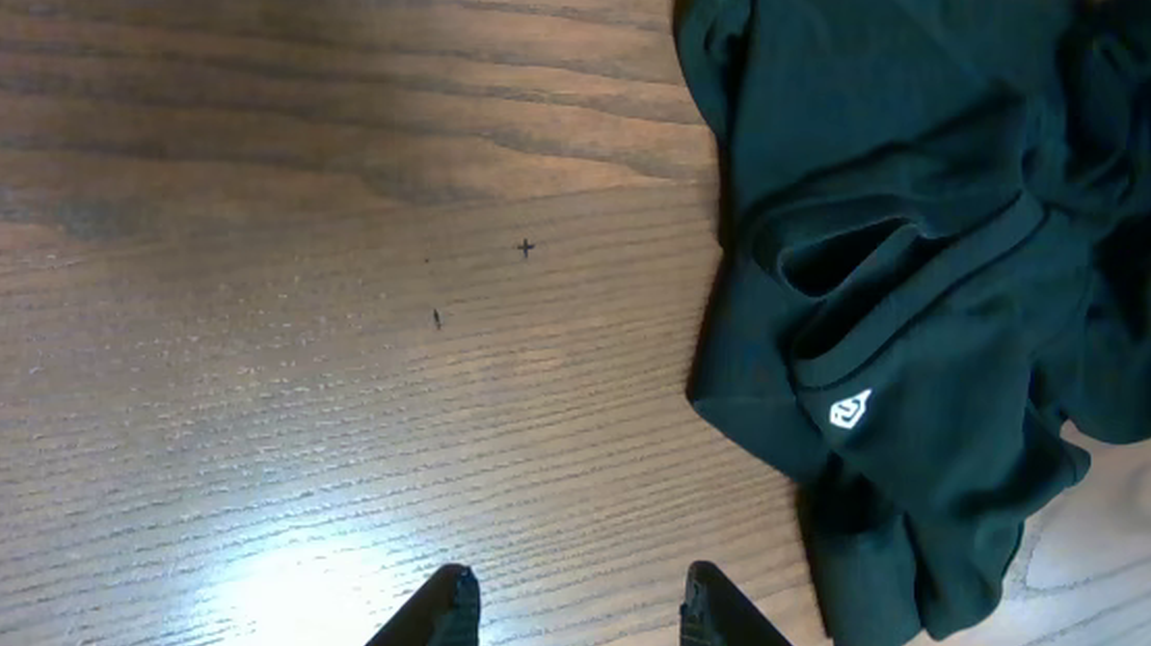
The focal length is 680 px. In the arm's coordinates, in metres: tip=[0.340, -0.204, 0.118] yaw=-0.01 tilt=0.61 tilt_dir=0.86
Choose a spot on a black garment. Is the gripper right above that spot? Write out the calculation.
Black garment: at (969, 298)
Spot straight below the gripper: (393, 463)
Error right in the picture ≈ 0.212 m
Error up in the picture ≈ 0.059 m
Picture right, in the arm's axes = (cos(yaw), sin(yaw)) = (cos(-0.01), sin(-0.01)) = (1.000, -0.010)
Picture up, in the arm's axes = (-sin(yaw), cos(yaw)) = (0.010, 1.000)
Move = error right * picture right + error up * picture up = 0.212 * (1.000, -0.010) + 0.059 * (0.010, 1.000) = (0.213, 0.057) m
Goal = tip + move = (0.340, -0.204) + (0.213, 0.057) = (0.553, -0.147) m
Distance to move = sqrt(0.213^2 + 0.057^2) = 0.220 m
Lined up (within 0.02 m)? 0.220 >= 0.02, so no
